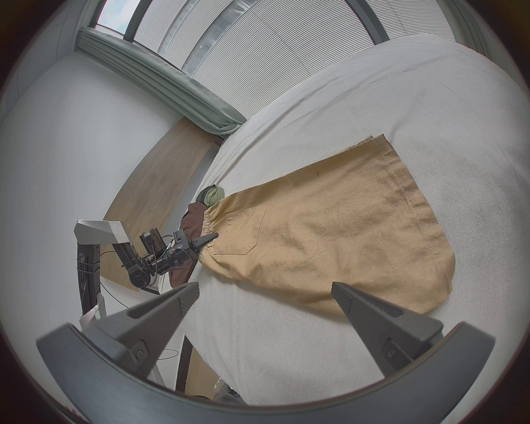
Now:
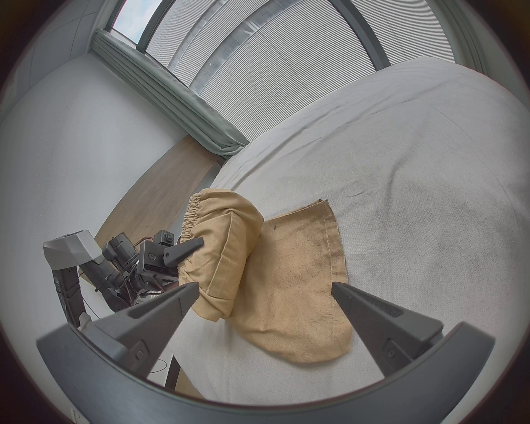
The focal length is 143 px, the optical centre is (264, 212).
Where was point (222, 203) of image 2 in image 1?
moved
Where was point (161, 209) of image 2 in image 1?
[163, 193]
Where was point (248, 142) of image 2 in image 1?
[245, 119]
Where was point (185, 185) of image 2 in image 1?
[184, 167]
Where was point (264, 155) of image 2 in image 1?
[263, 129]
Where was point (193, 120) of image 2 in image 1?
[188, 102]
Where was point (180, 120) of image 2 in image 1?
[174, 103]
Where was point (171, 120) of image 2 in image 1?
[165, 105]
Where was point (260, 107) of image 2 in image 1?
[256, 84]
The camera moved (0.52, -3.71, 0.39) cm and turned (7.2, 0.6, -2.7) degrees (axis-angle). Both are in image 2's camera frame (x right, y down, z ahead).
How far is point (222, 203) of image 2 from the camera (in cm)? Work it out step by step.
Same point in image 1: it moved, so can't triangulate
Depth by eye ≈ 20.7 cm
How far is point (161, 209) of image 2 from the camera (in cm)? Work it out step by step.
Same point in image 1: (163, 193)
Lens distortion: too large to triangulate
Depth by eye ≈ 89.6 cm
